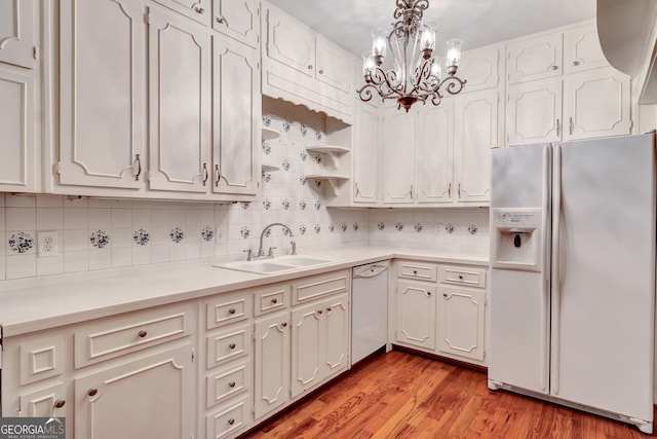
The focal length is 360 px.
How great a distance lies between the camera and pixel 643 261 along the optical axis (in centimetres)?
196

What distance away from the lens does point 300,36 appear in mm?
2557

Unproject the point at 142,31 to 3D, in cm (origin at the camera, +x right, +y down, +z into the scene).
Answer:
(-87, -88, 167)

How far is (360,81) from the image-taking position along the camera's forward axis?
10.7 feet

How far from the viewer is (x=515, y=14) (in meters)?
2.45

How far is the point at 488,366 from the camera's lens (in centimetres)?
254

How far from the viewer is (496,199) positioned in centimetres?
238

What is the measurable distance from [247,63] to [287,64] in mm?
376

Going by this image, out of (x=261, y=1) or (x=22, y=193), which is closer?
(x=22, y=193)

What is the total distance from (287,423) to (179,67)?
6.69ft

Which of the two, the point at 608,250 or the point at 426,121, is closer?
the point at 608,250

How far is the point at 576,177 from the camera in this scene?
6.98 ft

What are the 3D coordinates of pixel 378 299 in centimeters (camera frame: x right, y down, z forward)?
(41, 66, 292)

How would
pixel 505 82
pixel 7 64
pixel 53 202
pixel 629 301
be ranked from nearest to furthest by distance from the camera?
pixel 7 64 → pixel 53 202 → pixel 629 301 → pixel 505 82

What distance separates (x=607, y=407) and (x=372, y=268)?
5.36 ft

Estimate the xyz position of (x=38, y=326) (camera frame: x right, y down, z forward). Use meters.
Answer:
(-0.94, 0.34, 1.15)

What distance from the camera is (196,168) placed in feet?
6.30

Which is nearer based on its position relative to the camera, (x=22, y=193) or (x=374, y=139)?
(x=22, y=193)

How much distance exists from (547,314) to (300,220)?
1884 millimetres

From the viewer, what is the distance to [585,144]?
6.89 feet

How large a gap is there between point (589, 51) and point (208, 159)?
2713mm

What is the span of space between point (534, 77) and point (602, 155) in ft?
3.24

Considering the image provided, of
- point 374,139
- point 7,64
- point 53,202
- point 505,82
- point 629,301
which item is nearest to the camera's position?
point 7,64
